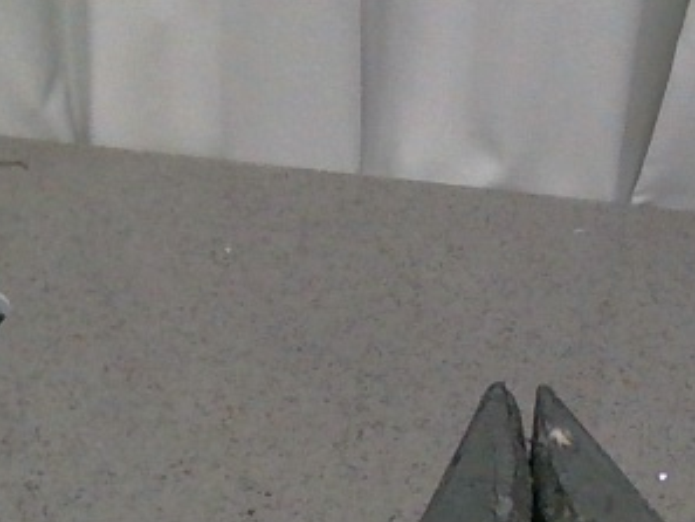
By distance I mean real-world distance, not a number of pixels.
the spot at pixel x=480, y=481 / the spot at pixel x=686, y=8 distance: 22.7in
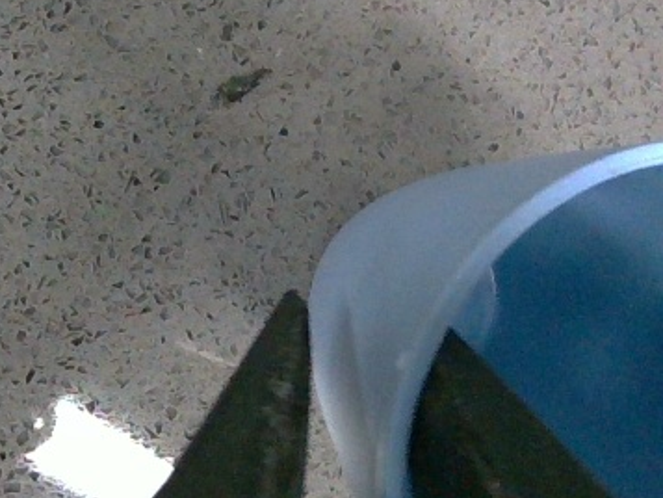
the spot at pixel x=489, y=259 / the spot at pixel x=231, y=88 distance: 4.3in
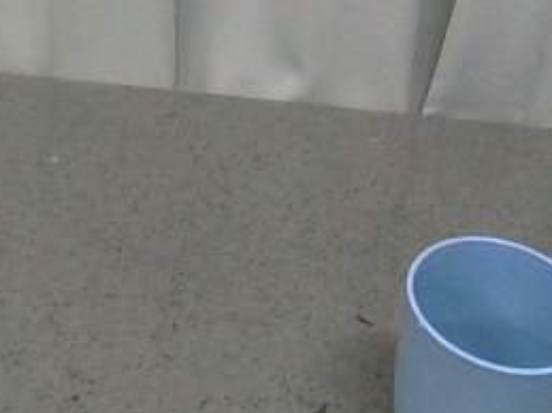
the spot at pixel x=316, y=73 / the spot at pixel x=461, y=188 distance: 6.0in
